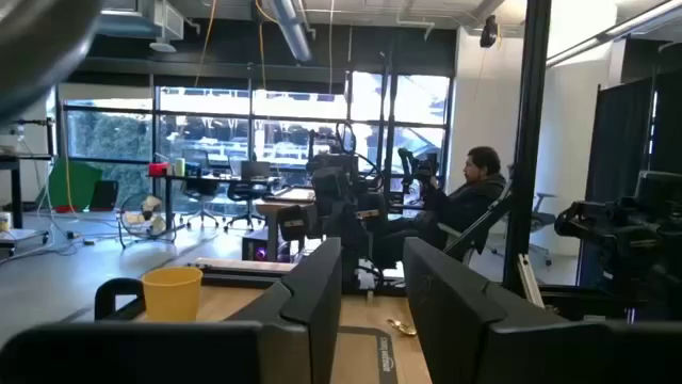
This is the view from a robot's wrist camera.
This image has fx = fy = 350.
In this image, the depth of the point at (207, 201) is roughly 15 ft.
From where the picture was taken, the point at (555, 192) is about 12 ft away.
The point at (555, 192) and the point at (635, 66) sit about 6 ft from each other.
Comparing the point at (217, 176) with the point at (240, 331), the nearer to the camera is the point at (240, 331).
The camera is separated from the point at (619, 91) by 8 ft.
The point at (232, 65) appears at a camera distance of 15 ft.
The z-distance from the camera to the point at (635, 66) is 13 ft.
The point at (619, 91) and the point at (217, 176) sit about 14 ft from each other.
